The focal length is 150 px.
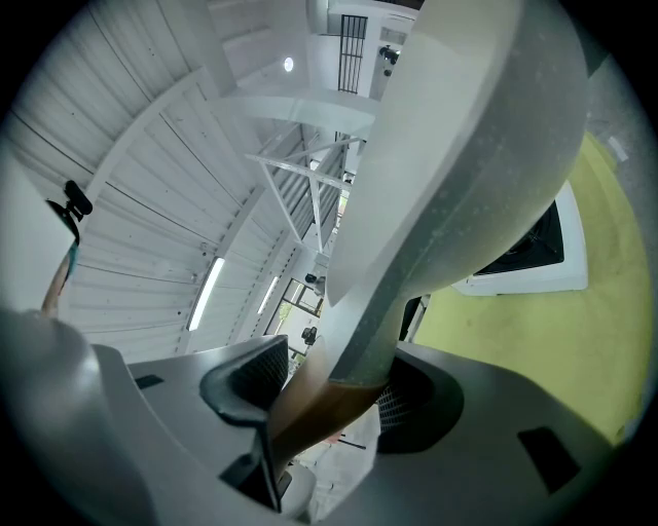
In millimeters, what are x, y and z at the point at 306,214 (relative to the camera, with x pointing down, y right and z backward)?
(-772, -334, -2411)

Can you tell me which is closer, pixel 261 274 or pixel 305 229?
pixel 305 229

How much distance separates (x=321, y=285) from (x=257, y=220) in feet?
6.01

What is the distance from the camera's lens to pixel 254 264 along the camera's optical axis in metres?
3.62

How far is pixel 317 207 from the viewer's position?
4.248 ft

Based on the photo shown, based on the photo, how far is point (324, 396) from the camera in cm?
5.1

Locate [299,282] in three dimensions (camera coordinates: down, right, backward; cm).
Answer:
(61.0, -87.0, -474.0)

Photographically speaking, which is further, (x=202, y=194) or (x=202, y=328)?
(x=202, y=328)

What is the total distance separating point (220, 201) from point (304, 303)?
3718 mm

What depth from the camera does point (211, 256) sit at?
212.9 centimetres

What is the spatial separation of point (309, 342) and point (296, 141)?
4.50 metres

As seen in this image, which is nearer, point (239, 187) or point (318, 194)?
point (318, 194)

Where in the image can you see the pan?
[464, 165]

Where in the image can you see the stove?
(534, 257)

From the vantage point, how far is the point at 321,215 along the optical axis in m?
1.61

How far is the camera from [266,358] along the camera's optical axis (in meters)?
0.07

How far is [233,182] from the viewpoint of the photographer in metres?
1.90

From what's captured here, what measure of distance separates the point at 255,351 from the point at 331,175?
4.895ft

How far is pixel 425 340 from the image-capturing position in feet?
1.52
